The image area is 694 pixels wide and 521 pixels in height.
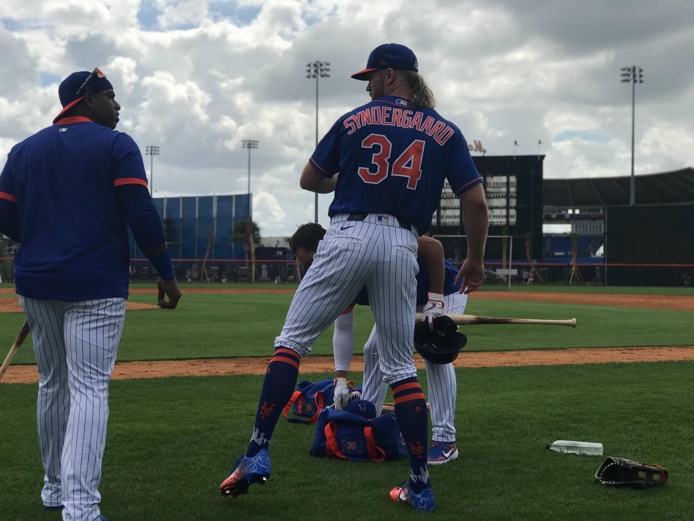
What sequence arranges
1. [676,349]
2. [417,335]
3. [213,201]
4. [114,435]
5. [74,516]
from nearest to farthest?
[74,516] → [417,335] → [114,435] → [676,349] → [213,201]

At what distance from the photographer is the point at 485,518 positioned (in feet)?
8.72

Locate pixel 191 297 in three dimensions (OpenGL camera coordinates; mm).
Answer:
(-5396, -1273, -21922)

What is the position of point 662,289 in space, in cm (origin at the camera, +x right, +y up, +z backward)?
(1554, -142, -3108)

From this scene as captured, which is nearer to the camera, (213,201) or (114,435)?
(114,435)

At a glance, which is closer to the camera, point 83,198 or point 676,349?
point 83,198

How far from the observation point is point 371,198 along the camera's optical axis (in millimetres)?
2770

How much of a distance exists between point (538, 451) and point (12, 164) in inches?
123

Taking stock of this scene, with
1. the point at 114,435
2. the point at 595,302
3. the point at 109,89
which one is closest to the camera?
the point at 109,89

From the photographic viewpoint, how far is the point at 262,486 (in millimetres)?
3055

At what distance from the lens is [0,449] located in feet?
12.0

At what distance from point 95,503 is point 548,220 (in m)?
74.8

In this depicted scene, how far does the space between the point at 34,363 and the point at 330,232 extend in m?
5.84

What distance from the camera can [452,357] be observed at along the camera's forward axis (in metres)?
3.51

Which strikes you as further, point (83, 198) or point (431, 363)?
point (431, 363)

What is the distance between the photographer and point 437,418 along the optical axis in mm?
3637

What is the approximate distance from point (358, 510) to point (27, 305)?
161 centimetres

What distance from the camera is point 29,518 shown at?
2619 millimetres

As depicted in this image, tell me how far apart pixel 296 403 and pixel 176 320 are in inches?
361

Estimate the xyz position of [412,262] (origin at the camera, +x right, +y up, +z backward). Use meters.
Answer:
(0.29, -0.01, -2.80)

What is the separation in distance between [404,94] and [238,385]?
3.78 m

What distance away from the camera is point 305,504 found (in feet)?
9.21

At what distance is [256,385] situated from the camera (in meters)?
5.90
